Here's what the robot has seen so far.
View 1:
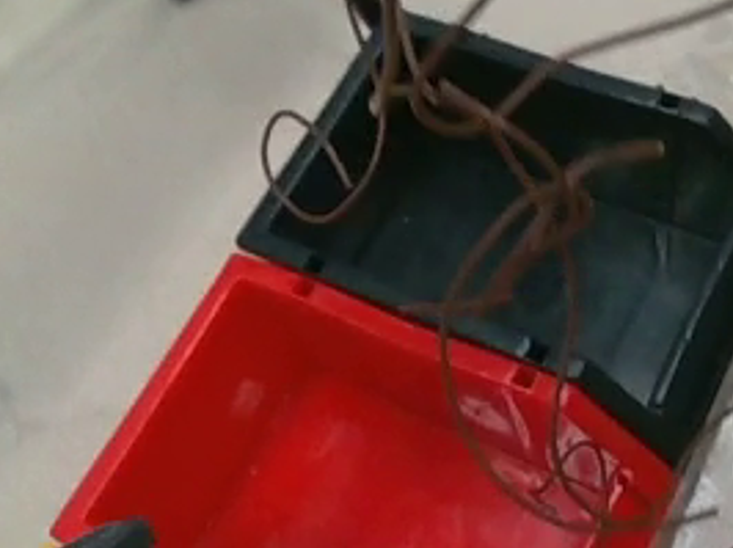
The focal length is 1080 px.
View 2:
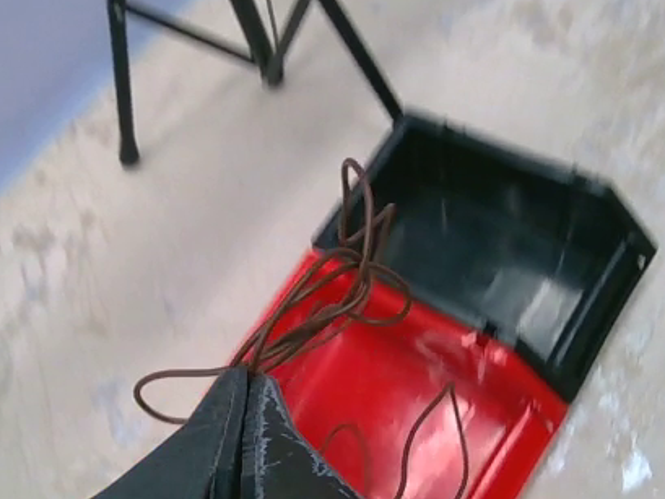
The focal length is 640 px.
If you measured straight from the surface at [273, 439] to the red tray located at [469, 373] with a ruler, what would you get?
0.317 m
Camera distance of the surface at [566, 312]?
0.436 m
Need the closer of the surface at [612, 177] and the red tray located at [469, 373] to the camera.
The red tray located at [469, 373]
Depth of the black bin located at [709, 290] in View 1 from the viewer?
0.389 m
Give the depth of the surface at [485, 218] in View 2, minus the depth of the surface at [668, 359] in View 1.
0.083 m
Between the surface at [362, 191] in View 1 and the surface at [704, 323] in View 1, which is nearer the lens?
The surface at [704, 323] in View 1
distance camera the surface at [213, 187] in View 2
0.545 m
